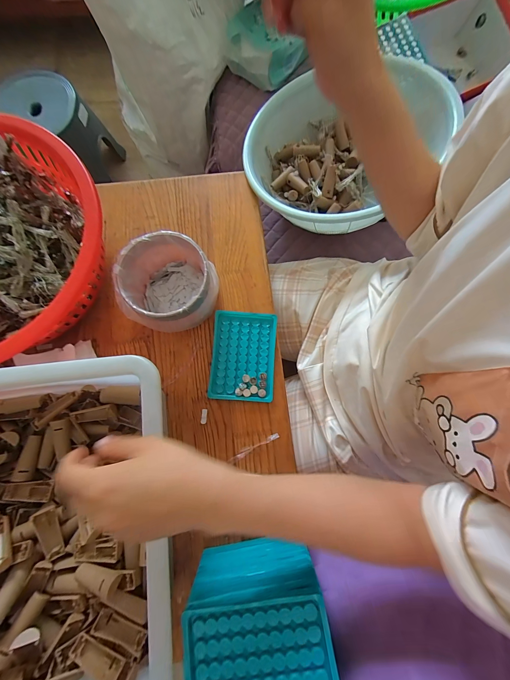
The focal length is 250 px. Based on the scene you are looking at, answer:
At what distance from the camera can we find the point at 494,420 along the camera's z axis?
17.8 cm

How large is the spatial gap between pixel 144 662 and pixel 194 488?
0.698 ft

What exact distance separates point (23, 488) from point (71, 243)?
1.008ft

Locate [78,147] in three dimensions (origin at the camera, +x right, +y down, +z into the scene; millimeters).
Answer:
(-625, -680, 900)

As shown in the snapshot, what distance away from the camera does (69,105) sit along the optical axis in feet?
2.612

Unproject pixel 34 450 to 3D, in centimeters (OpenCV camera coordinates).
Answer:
(-26.1, 13.2, 30.2)

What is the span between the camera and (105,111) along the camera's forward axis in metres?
1.020

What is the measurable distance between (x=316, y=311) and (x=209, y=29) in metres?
0.653

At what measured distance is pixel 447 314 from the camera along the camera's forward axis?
0.227m

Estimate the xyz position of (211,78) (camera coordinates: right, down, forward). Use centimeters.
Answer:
(-9.7, -58.0, 56.4)

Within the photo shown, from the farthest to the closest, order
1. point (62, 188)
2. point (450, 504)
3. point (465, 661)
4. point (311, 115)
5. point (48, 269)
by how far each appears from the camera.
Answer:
point (311, 115)
point (62, 188)
point (48, 269)
point (465, 661)
point (450, 504)

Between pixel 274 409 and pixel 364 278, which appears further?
pixel 364 278

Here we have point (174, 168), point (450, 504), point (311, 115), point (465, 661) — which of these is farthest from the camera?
point (174, 168)

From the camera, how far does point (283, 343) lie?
456 millimetres

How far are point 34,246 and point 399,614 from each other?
0.633 m

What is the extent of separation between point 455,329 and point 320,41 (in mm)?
262

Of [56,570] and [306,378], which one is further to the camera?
[306,378]

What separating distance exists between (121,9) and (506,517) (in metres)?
0.830

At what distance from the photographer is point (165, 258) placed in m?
0.380

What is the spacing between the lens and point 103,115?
1009 mm

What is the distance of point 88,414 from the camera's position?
1.011ft

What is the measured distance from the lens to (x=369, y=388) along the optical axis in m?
0.329

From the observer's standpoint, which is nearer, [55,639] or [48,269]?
[55,639]
